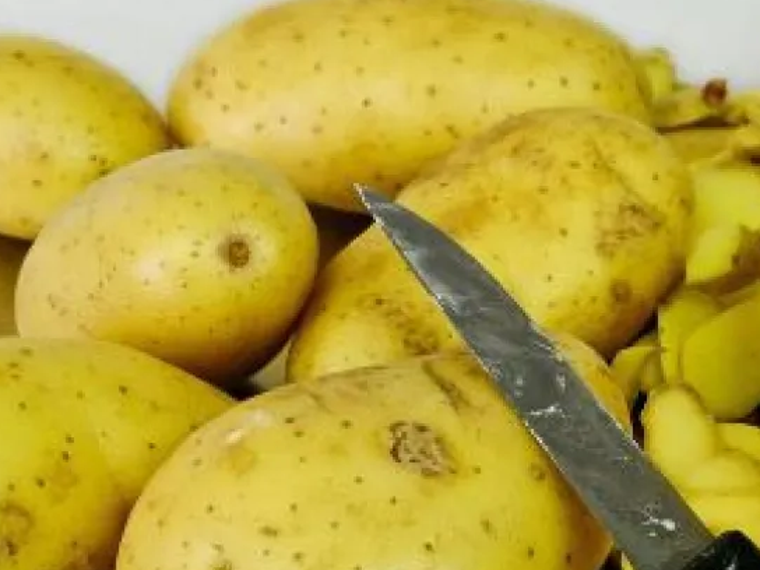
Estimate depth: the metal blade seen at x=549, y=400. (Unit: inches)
Roughly 17.4 inches from the viewpoint.

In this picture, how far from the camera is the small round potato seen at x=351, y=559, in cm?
41.6 centimeters or so.

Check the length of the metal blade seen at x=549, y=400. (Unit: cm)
It's 8.4 centimeters long.

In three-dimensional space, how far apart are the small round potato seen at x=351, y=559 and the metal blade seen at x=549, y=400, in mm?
About 48 millimeters.

